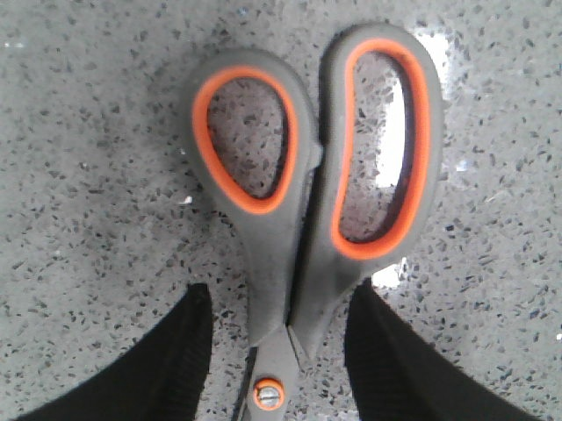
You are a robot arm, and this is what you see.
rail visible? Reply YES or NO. NO
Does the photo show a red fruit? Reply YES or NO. NO
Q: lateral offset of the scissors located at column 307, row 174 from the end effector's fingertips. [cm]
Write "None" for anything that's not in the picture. Right: 0.9 cm
